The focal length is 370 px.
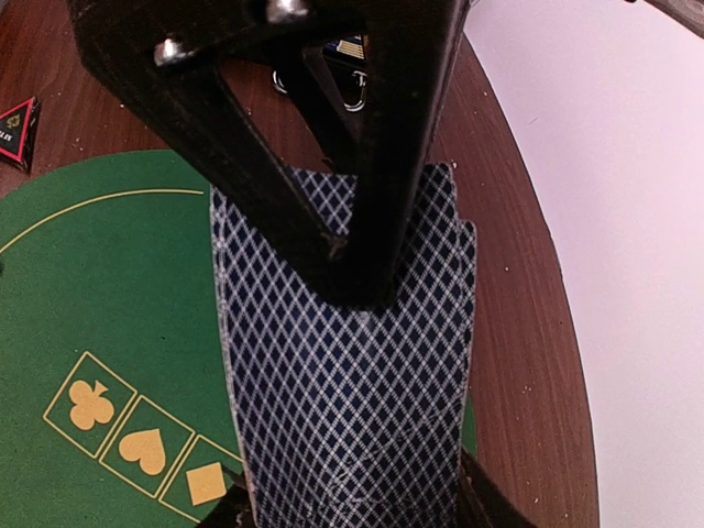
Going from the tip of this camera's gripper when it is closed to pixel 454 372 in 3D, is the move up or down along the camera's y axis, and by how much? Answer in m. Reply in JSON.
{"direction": "up", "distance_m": 0.030}

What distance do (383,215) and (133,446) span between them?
226 millimetres

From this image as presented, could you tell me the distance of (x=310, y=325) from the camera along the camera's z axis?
0.253 feet

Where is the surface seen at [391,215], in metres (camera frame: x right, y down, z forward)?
(0.006, -0.008, 0.065)

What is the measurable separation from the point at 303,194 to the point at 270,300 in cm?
2.3

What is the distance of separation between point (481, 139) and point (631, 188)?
0.223 metres

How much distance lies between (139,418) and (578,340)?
530 mm

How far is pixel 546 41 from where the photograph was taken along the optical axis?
480 millimetres

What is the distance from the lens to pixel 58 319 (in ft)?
0.606

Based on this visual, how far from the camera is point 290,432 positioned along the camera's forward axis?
0.233 feet

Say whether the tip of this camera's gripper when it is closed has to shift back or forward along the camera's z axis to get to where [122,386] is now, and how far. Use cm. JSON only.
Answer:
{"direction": "forward", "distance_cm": 10.3}

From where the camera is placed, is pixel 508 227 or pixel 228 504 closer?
pixel 228 504

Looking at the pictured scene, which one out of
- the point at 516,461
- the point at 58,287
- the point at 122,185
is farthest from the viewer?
the point at 516,461

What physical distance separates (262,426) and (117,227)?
0.220 m

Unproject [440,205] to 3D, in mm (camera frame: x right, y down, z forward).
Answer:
(19, -13, 82)

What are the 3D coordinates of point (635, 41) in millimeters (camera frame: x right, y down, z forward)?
(389, -307, 357)

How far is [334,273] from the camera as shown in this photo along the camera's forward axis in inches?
2.95

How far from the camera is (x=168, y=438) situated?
19.9 cm

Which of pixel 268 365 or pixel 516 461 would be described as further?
pixel 516 461

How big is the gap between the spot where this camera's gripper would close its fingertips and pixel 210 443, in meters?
0.167

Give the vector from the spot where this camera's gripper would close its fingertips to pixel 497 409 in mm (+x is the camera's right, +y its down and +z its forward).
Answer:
(143, 98, 252)

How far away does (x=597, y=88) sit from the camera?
422 millimetres

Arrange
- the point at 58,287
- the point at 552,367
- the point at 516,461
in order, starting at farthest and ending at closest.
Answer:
1. the point at 552,367
2. the point at 516,461
3. the point at 58,287

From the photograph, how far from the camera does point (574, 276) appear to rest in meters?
0.474

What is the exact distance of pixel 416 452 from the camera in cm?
7.7

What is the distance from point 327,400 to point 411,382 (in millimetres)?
19

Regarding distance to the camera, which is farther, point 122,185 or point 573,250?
point 573,250
